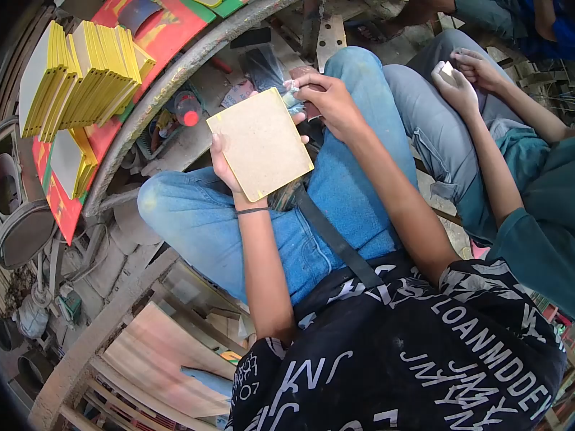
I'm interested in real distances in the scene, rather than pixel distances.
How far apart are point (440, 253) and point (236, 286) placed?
0.334 meters

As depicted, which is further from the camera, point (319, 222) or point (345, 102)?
point (319, 222)

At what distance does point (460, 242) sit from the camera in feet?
3.232

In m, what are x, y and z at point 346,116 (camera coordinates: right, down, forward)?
(0.077, -0.134, 0.268)

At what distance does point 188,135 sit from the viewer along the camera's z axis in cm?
59.7

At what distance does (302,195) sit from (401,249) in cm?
19.0

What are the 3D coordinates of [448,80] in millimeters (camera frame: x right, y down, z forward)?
(316, -277, 292)

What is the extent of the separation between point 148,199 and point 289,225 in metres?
0.258

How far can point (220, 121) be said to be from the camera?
278 mm

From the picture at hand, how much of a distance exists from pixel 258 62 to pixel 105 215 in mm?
1012

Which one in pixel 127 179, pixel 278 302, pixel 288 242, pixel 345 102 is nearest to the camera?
pixel 345 102

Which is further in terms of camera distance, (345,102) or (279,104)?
(279,104)

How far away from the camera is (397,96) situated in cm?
36.6

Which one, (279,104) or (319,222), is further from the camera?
(319,222)

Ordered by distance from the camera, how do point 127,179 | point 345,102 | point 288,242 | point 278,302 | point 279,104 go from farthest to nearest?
point 127,179, point 288,242, point 278,302, point 279,104, point 345,102

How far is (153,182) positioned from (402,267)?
45.0 centimetres

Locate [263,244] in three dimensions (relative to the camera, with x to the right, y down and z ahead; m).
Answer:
(-0.037, 0.045, 0.338)

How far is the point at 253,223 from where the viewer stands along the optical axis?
0.336 m

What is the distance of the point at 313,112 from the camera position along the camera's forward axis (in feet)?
0.983

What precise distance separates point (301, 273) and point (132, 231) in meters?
0.971

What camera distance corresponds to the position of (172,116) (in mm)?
539

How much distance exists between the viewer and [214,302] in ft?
2.226

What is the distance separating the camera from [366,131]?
0.271m
